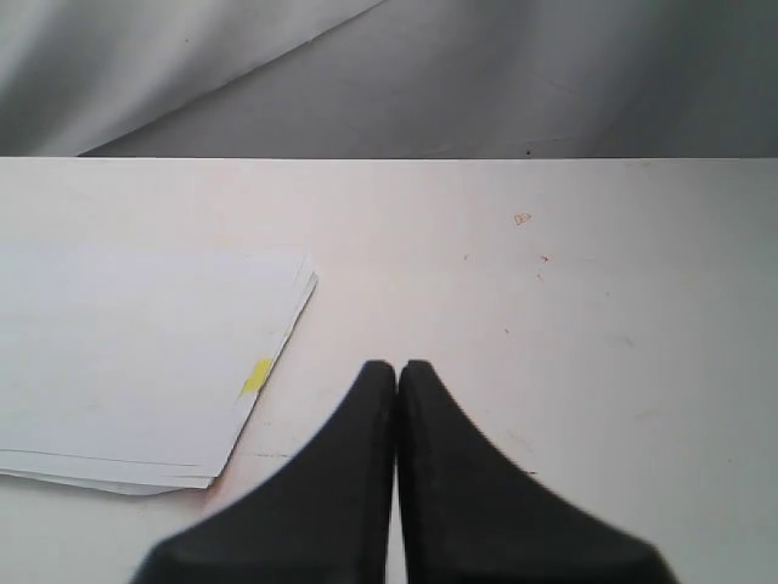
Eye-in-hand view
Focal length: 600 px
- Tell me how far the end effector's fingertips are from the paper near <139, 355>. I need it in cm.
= 32.7
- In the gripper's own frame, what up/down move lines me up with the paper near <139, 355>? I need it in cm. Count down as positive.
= 12.0
